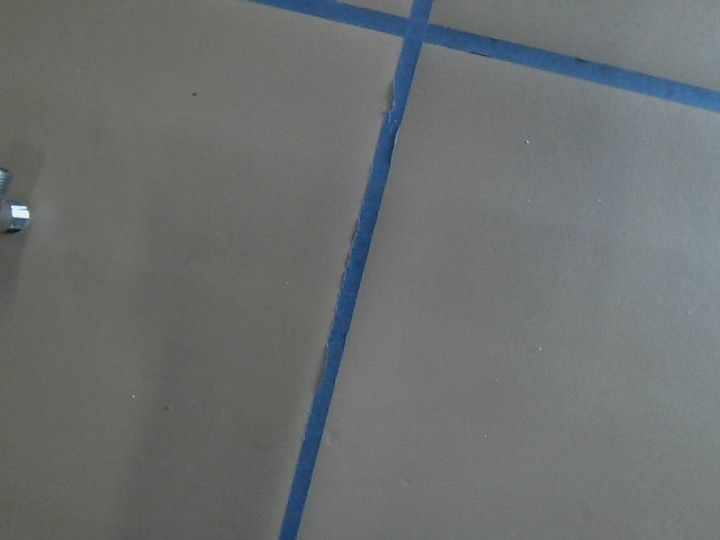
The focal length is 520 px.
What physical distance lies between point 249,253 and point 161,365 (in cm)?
8.3

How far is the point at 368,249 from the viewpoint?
290 millimetres

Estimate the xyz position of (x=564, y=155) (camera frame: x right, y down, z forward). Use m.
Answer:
(0.110, -0.061, 0.282)

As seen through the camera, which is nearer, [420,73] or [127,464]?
[420,73]

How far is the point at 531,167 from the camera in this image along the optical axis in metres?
0.283

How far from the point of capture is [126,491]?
1.003 ft

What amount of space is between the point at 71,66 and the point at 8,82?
38 mm

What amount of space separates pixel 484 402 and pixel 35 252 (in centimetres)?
27.0

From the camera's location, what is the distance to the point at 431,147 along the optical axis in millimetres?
285

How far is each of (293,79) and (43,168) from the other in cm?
15.1

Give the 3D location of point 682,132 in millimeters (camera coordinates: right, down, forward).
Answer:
(172, -73, 278)

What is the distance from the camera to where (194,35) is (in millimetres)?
286

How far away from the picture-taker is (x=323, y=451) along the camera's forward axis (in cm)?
29.9

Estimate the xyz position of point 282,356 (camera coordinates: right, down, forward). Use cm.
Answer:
(-4.5, 5.0, 29.6)

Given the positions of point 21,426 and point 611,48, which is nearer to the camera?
point 611,48

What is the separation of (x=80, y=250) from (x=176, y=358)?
0.082m

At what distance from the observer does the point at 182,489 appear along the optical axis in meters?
0.304

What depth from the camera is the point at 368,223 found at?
0.289 metres

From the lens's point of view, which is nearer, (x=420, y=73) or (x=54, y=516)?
(x=420, y=73)

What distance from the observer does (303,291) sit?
0.963 ft

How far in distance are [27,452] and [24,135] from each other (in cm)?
18.5
